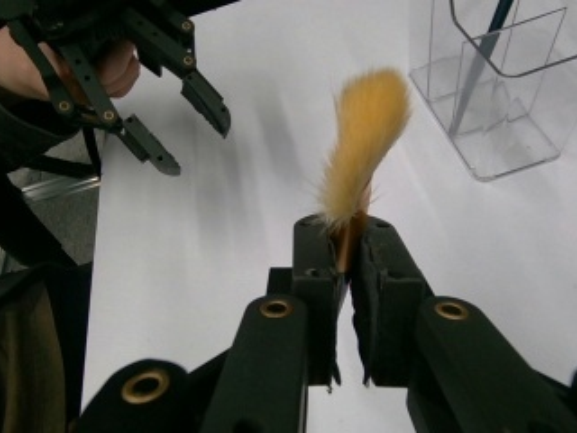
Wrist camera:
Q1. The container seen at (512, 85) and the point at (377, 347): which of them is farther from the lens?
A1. The container seen at (512, 85)

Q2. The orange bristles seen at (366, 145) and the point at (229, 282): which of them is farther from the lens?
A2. The point at (229, 282)

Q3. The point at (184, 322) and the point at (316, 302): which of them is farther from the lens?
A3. The point at (184, 322)

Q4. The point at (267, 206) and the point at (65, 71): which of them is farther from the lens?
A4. The point at (267, 206)

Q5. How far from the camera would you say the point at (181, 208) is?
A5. 31.2 cm

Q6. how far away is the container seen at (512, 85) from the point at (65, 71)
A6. 25.1 cm

